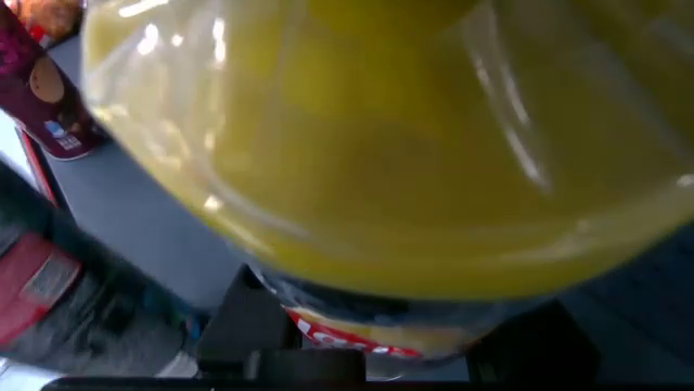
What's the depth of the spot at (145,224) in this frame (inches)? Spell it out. thirteen inches
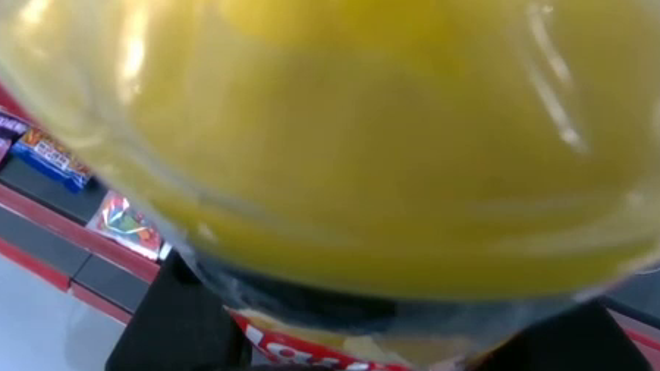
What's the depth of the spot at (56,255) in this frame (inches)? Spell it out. forty-four inches
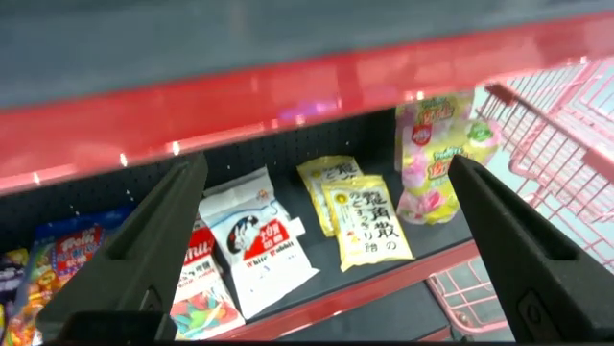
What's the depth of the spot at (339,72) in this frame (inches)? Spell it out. eight inches
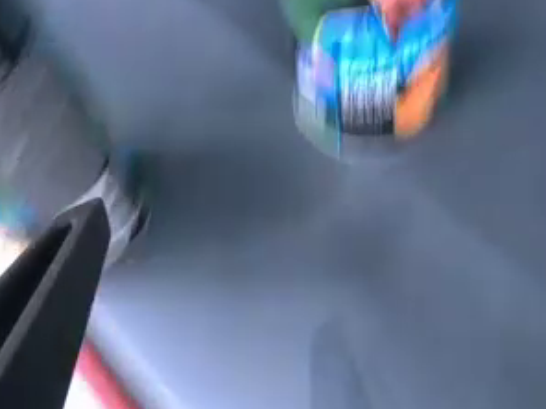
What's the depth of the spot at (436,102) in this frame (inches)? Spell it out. ten inches
